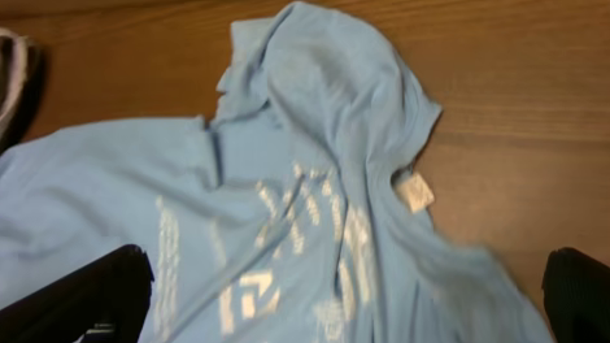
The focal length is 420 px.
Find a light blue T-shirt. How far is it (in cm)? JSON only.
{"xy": [300, 264], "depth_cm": 37.8}
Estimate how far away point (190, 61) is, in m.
0.48
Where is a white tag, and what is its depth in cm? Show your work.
Pixel: (415, 194)
Edges: (405, 181), (426, 207)
Size in pixels = sqrt((426 - 405)^2 + (207 - 181)^2) = 33 px
True size ≈ 2.9 cm
Distance = focal length * true size / size in pixels = 420 * 2.9 / 33 = 36.9 cm
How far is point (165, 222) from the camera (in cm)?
43.0
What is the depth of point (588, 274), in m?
0.08
